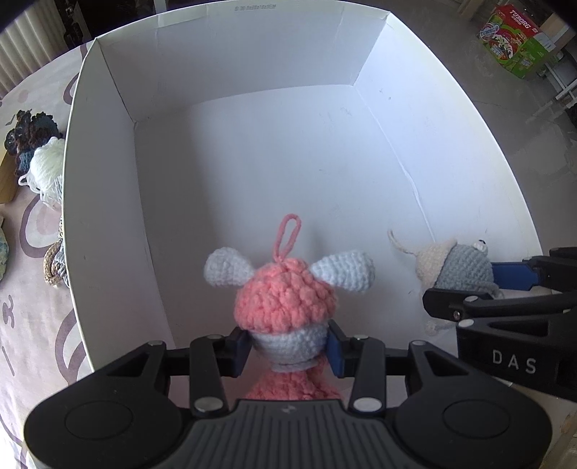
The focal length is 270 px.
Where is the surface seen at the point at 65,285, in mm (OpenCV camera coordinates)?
(-201, 18, 178)

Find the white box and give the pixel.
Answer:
(108,180)

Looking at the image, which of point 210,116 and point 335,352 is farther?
point 210,116

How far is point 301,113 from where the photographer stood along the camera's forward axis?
239 mm

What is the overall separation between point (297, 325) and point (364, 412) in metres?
0.061

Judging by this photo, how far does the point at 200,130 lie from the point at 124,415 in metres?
0.237

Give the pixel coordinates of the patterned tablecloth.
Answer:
(32, 325)

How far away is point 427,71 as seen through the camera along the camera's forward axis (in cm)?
14.6

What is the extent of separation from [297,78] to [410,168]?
0.498ft

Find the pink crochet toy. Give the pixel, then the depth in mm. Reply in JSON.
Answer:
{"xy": [285, 303], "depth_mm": 117}

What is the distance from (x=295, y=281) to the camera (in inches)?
4.82

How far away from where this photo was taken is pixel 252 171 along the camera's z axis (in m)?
0.217

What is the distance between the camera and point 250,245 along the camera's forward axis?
200mm

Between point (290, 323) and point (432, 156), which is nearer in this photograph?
point (290, 323)

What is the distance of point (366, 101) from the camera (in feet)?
0.773

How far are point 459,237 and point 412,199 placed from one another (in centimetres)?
6.1

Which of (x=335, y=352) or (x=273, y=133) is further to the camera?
(x=273, y=133)

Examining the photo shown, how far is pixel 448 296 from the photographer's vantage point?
0.139m

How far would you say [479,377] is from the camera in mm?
62

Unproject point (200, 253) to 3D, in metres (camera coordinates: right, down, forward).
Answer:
(-0.066, -0.009, 0.192)
